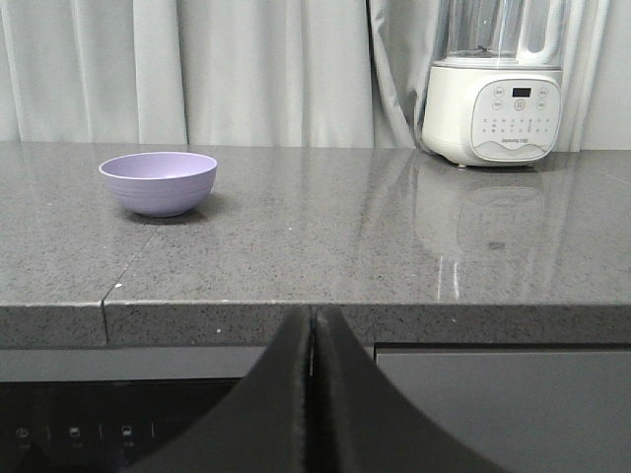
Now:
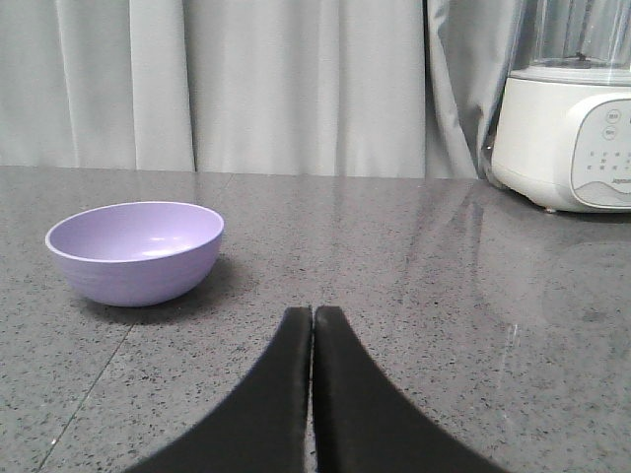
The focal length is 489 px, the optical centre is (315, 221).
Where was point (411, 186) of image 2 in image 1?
[363, 154]
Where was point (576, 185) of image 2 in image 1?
[475, 144]
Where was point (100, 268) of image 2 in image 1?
[139, 183]
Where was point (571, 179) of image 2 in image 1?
[471, 140]
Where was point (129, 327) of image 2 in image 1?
[157, 226]
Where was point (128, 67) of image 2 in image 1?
[132, 60]
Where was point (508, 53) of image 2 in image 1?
[433, 47]
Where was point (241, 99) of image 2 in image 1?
[224, 85]
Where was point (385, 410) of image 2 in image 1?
on the gripper
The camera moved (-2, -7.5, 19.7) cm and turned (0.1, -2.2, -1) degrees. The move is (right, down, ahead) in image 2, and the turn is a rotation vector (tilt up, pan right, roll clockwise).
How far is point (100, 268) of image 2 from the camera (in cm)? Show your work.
Same point in image 1: (139, 183)
Lens distortion: small
Corrected for the turn = (139, 183) rotated by (-0.1, 2.2, 1) degrees = (161, 181)
Parallax in y = 181 - 268 = -87 px
Pixels from centre = 181 - 221 = -40 px
Depth = (focal length * move down - pixels from centre * move ahead) / parallax = (489 * (-7.5) - (-40) * 19.7) / (-87) = (-3667.5 - (-788)) / (-87) = -2879.5 / (-87) = 33.1 cm
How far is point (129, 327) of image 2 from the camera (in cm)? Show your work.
Same point in image 1: (157, 226)
Lens distortion: small
Corrected for the turn = (157, 226) rotated by (-0.1, 2.2, 1) degrees = (177, 224)
Parallax in y = 224 - 327 = -103 px
Pixels from centre = 224 - 221 = 3 px
Depth = (focal length * move down - pixels from centre * move ahead) / parallax = (489 * (-7.5) - 3 * 19.7) / (-103) = (-3667.5 - 59.1) / (-103) = -3726.6 / (-103) = 36.2 cm
